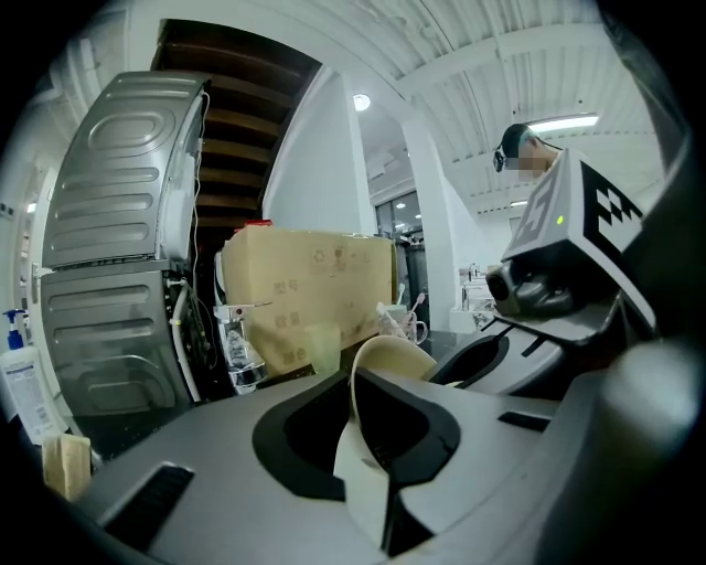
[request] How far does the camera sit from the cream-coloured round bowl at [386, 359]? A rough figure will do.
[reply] 14 cm
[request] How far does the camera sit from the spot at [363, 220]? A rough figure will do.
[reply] 83 cm
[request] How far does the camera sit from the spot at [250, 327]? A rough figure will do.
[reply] 30 cm
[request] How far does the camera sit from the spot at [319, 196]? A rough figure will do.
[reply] 103 cm
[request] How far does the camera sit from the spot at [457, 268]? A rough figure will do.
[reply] 129 cm
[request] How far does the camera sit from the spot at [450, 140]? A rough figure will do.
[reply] 174 cm
